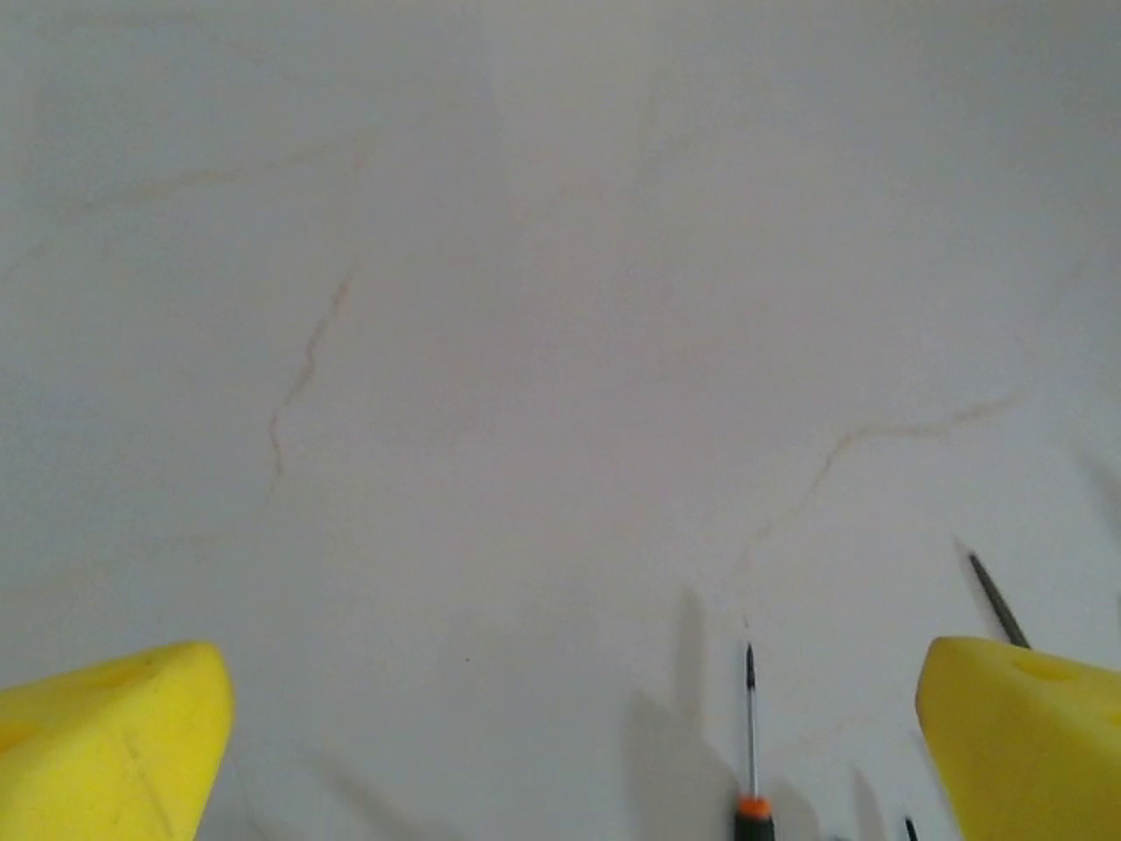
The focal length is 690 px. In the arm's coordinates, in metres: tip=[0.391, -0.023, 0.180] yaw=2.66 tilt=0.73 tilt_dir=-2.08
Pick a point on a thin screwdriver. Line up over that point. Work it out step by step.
Thin screwdriver: at (754, 810)
Where the gripper would land: (563, 640)
Offset right in the picture ≈ 0.064 m
Offset up in the picture ≈ -0.055 m
Picture right, in the arm's axes = (cos(yaw), sin(yaw)) = (cos(2.66), sin(2.66)) = (-0.886, 0.463)
Picture up, in the arm's axes = (-sin(yaw), cos(yaw)) = (-0.463, -0.886)
Move = offset right × picture right + offset up × picture up = 0.064 × (-0.886, 0.463) + (-0.055) × (-0.463, -0.886) = (-0.031, 0.078) m
New position = tip + move = (0.391, -0.023) + (-0.031, 0.078) = (0.360, 0.055) m
Distance to move = √((-0.031)² + 0.078²) = 0.084 m
Lined up to begin with (within 0.02 m)? 0.084 ≥ 0.02, so no
